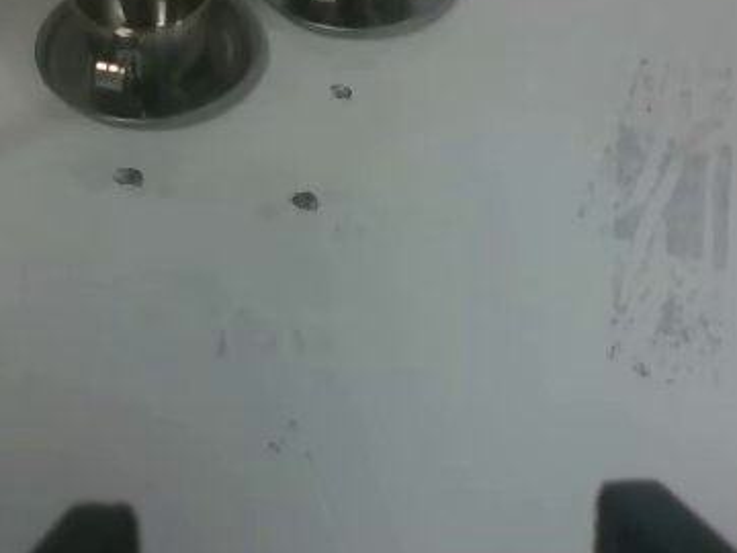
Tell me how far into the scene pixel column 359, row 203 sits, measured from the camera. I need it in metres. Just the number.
0.473

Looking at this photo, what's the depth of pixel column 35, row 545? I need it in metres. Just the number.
0.378

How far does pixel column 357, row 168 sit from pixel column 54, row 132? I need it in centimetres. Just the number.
12.3

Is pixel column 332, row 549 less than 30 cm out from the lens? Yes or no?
No

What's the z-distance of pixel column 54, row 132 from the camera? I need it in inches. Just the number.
19.3

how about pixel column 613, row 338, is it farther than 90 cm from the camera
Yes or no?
No

